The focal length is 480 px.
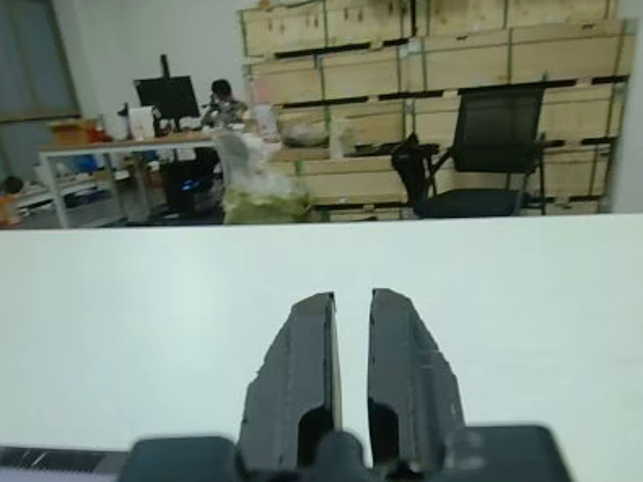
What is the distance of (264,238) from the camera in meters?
0.687

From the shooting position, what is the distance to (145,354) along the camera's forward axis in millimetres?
373

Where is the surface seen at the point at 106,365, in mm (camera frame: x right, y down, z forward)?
(-160, 93, 360)

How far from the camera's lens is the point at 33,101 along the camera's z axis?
481.6cm

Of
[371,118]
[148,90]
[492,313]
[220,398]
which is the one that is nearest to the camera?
[220,398]

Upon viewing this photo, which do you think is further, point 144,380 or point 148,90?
point 148,90

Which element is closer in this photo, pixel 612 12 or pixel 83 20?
pixel 612 12

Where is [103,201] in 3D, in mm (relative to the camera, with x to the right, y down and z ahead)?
(-1997, -345, 4709)

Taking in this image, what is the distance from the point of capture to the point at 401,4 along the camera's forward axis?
2.549m

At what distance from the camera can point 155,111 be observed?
3.504m

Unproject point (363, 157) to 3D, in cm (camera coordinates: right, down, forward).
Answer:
(22.3, -42.7, 260.7)

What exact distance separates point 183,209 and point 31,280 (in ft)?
10.668

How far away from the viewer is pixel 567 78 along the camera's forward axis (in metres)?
2.348

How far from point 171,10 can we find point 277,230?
14.685 feet

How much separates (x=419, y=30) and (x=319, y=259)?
2358 millimetres

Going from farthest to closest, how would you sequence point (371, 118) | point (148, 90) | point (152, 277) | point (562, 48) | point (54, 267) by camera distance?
point (148, 90), point (371, 118), point (562, 48), point (54, 267), point (152, 277)

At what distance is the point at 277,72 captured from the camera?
2850 mm

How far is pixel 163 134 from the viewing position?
139.45 inches

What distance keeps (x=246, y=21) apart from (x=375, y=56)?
75.4cm

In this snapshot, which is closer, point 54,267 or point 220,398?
point 220,398

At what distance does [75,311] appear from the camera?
481 millimetres

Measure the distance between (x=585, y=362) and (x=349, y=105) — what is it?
256.4 centimetres

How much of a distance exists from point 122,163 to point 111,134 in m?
1.061
